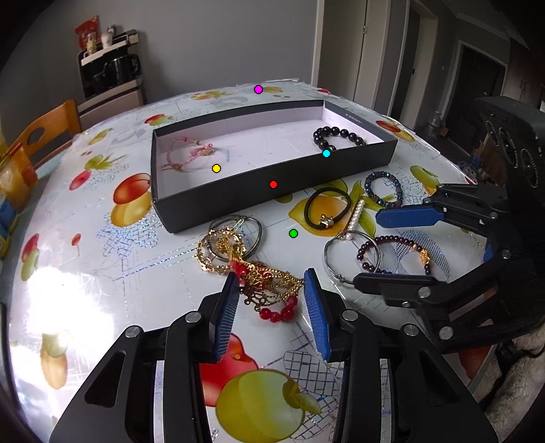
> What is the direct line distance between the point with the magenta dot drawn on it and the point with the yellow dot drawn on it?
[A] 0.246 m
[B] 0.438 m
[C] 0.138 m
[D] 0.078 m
B
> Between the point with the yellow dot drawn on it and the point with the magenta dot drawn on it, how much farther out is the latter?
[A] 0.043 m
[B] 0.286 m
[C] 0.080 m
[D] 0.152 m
B
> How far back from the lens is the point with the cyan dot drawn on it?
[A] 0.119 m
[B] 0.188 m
B
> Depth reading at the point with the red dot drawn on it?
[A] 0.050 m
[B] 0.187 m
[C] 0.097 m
B
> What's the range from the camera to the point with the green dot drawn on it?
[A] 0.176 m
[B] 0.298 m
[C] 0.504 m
A
